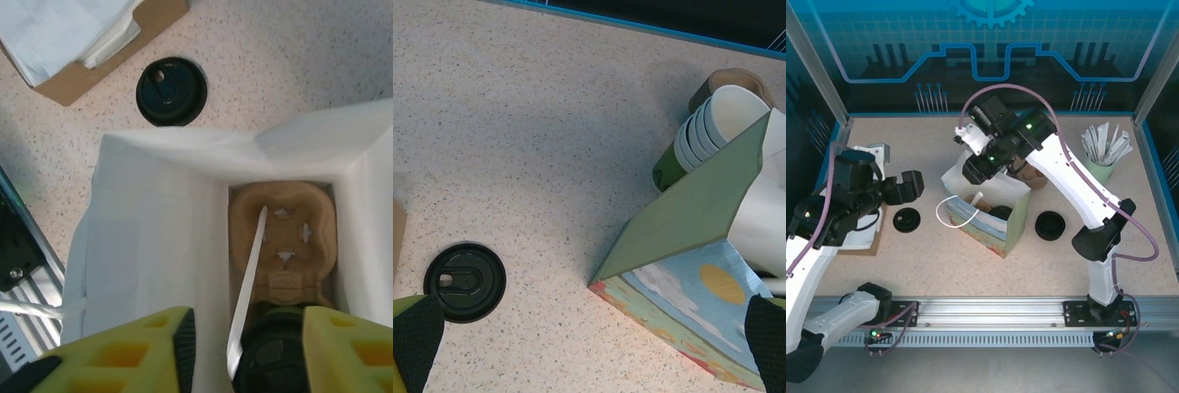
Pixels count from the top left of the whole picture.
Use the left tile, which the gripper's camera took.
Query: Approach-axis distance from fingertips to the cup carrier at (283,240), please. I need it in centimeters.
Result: About 23.0 cm
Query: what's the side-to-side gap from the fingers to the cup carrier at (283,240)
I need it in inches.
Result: Right 1.6 in
